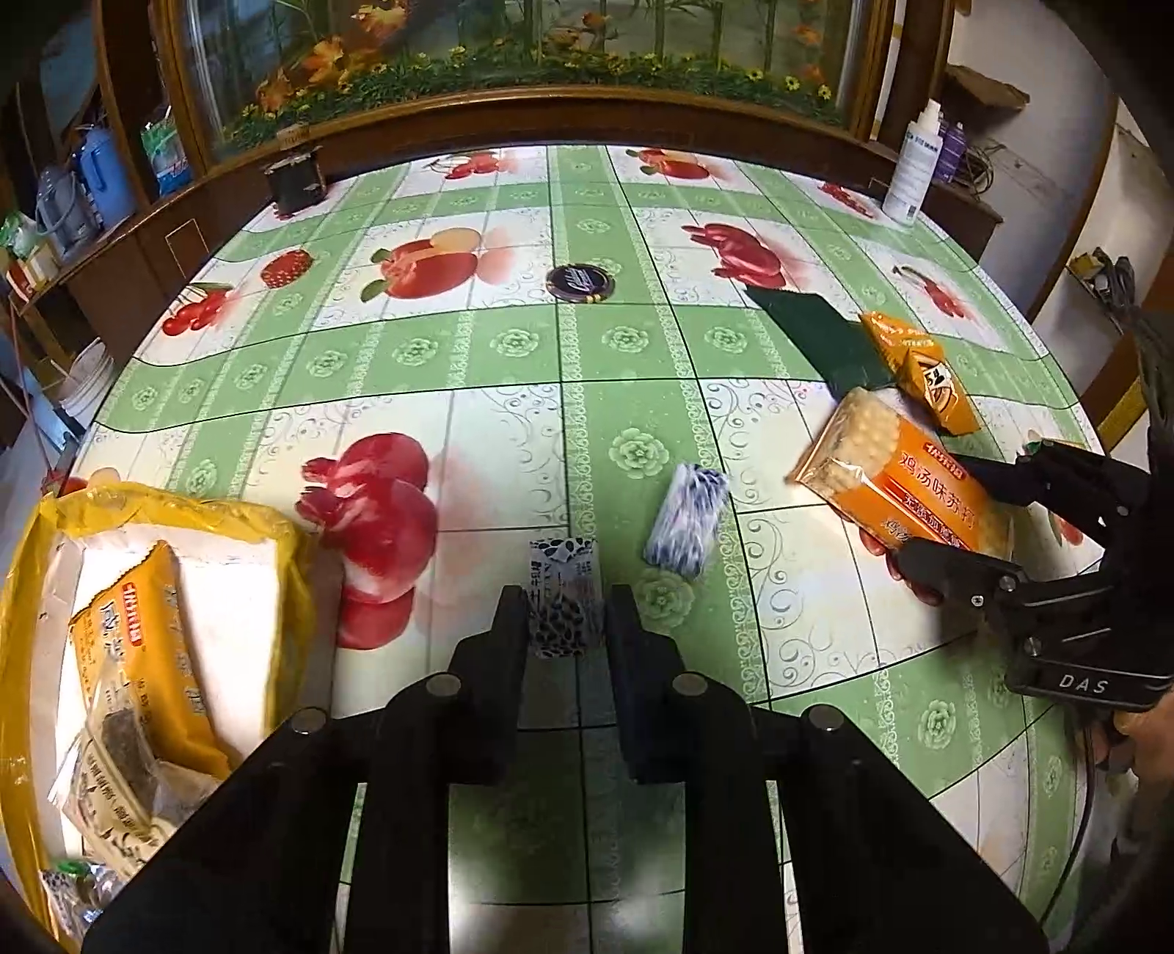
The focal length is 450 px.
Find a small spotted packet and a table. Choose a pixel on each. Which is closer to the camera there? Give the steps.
Small spotted packet: at (562, 596), depth ~ 12.1 cm
Table: at (514, 382), depth ~ 19.1 cm
Depths: 12.1 < 19.1
Closer to the camera: small spotted packet
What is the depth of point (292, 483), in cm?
16.3
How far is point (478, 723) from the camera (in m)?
0.07
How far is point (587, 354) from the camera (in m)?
0.20
